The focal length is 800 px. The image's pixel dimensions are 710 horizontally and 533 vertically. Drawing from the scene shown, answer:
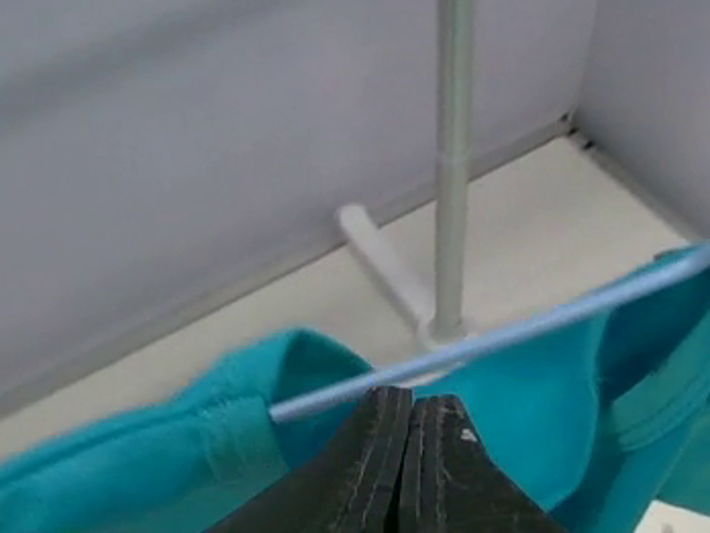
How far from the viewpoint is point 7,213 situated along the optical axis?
2.099 ft

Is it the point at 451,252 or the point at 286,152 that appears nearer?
the point at 451,252

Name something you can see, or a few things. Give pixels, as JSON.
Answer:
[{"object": "hanger", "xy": [511, 333]}]

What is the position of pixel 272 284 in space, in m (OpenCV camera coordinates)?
(-0.081, 0.019, 0.812)

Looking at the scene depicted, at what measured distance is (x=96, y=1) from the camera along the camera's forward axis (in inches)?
22.42

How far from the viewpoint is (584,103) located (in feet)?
3.14

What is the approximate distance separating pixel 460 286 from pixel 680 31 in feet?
1.21

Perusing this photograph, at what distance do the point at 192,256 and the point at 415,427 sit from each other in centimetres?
68.3

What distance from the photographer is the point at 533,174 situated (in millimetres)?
901

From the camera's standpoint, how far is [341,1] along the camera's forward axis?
679mm

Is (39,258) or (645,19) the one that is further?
(645,19)

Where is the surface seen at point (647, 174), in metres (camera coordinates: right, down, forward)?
(0.345, -0.108, 0.916)

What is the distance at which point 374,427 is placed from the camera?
0.385ft

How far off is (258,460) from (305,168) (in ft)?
2.07

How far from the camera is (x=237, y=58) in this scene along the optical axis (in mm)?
660

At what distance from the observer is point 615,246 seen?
0.83m

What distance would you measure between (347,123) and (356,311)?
181 millimetres
